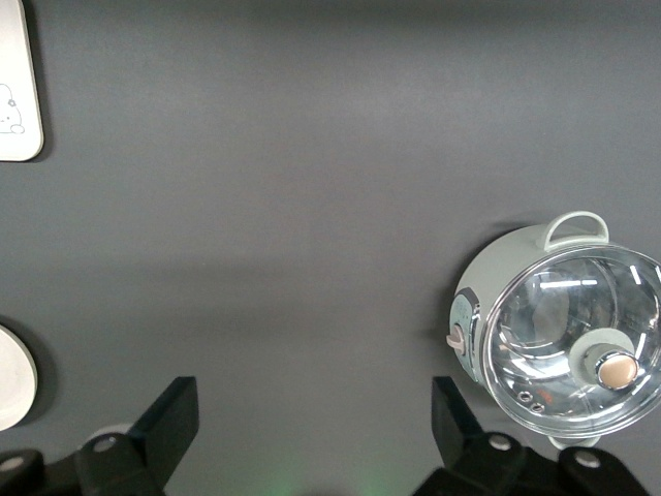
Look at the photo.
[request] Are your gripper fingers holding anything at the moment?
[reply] No, my gripper fingers are open and empty.
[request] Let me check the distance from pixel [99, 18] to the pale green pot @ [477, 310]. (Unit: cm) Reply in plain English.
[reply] approx 59.8 cm
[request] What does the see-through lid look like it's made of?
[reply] Clear glass, by the look of it.
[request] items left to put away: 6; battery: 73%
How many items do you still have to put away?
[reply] I still have 6 items to put away.
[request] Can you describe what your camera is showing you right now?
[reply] I'm looking down at a plain grey surface with a pale electric pot under a clear lid on the right. On the left edge there are two partly visible white objects, one with rounded corners and a small line drawing, the other round. My two black gripper fingers reach in from the bottom.
